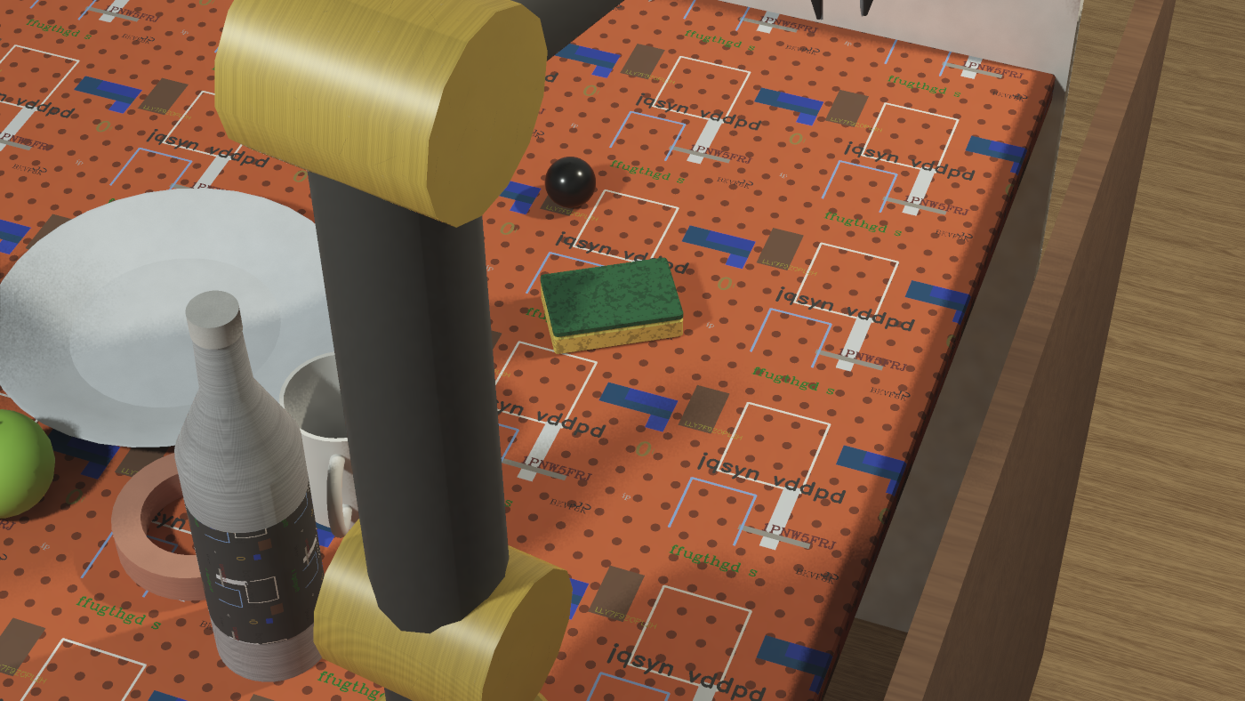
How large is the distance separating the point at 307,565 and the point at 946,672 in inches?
15.65

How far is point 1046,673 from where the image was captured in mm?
2451

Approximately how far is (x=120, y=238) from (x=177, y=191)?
0.058m

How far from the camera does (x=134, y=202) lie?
1.777 metres

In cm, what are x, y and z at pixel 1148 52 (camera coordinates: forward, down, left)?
(169.5, -21.9, -38.6)

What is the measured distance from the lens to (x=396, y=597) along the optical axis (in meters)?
1.247

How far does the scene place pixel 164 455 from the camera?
1627 mm

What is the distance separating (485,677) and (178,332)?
55.5 cm

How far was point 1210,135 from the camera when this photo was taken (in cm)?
305.5

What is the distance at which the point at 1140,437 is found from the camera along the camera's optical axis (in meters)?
2.684

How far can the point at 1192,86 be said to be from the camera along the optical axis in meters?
3.126

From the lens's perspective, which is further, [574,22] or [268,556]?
[268,556]

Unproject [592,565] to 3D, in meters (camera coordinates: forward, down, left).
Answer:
(1.555, 0.144, 0.020)

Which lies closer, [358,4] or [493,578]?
[358,4]

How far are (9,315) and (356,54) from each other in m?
0.801

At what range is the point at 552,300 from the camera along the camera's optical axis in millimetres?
1697

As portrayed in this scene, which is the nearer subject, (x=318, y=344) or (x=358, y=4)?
(x=358, y=4)

